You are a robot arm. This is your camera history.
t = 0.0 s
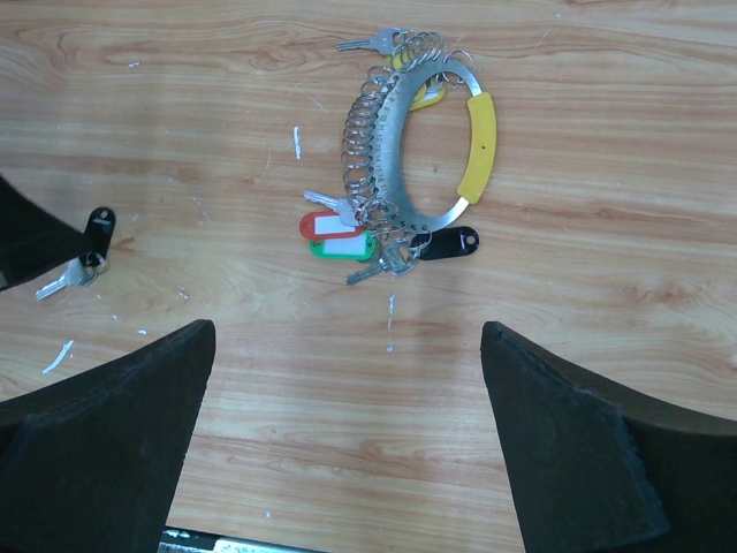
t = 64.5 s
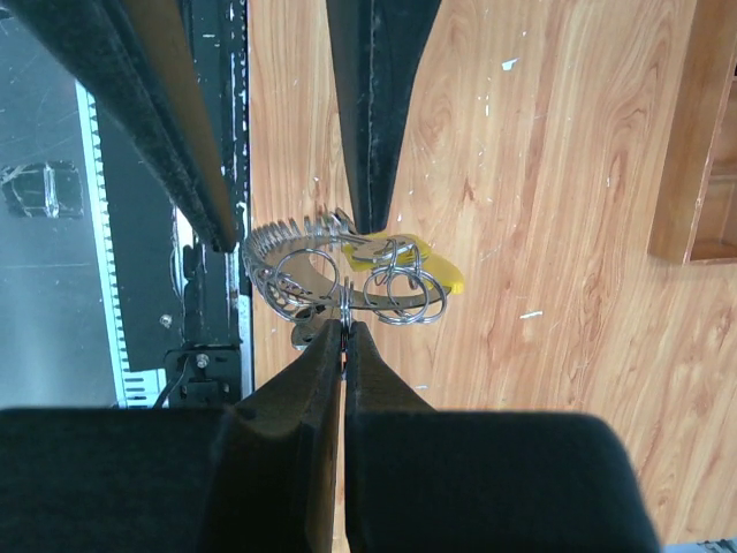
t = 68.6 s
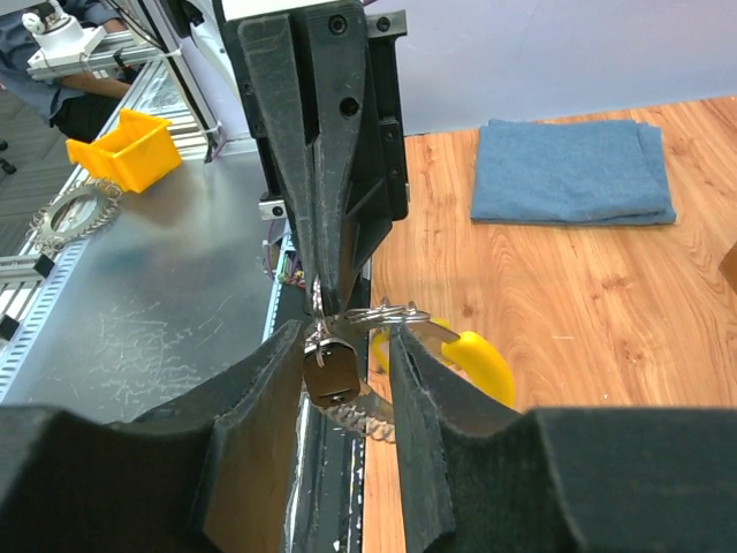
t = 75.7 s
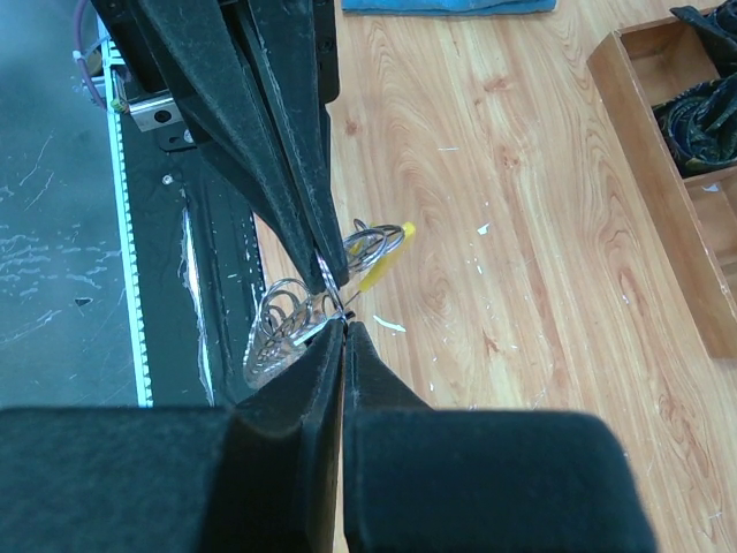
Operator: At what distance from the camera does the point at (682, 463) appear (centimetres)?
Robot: 42.3 centimetres
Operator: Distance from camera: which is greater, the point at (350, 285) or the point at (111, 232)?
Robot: The point at (111, 232)
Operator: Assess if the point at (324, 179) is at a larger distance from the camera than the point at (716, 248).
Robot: No
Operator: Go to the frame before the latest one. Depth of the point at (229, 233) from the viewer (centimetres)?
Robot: 67.1 centimetres
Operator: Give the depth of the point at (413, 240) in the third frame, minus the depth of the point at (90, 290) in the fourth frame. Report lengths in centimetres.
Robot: 17.4 centimetres
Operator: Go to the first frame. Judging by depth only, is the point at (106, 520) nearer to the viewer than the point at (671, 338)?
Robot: Yes
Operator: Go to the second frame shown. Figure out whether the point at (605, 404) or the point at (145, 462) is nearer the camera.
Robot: The point at (145, 462)
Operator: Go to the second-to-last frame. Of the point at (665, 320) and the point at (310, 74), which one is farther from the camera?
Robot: The point at (665, 320)
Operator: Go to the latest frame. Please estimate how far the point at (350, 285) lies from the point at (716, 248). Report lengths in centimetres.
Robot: 48.6 centimetres
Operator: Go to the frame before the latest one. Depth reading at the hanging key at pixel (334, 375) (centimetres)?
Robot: 16.0 centimetres
